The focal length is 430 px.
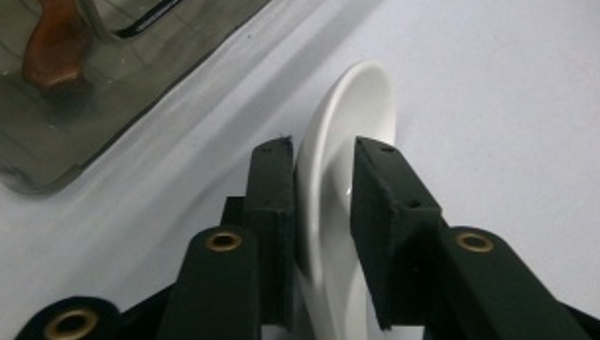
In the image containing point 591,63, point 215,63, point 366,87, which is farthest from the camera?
point 591,63

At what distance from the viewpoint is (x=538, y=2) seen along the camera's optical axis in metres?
0.164

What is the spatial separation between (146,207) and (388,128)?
68 mm

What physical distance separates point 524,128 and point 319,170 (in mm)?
85

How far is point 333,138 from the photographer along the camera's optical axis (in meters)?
0.098

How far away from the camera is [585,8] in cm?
16.6

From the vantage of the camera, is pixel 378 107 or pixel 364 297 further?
pixel 378 107

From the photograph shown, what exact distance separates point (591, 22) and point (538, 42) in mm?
28

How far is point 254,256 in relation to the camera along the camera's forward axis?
6.4 cm

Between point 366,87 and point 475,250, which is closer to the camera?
point 475,250

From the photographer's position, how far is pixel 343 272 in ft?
0.308

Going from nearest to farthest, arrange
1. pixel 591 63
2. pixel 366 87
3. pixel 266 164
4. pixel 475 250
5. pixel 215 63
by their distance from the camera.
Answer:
1. pixel 475 250
2. pixel 266 164
3. pixel 366 87
4. pixel 215 63
5. pixel 591 63

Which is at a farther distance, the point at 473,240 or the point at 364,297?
the point at 364,297

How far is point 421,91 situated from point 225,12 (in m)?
0.067

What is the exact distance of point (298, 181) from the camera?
0.088 metres

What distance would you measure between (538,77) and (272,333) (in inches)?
4.89

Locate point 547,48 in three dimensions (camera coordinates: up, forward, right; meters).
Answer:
(0.044, 0.155, 0.090)

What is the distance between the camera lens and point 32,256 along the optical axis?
0.337 ft

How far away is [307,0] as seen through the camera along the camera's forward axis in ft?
0.489

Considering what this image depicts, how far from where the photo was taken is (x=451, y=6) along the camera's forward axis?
0.157m

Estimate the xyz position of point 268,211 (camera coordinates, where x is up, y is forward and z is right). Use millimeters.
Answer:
(-7, 72, -5)

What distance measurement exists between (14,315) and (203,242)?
0.209 feet

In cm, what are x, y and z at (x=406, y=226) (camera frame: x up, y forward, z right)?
(-0.9, 7.2, 1.7)
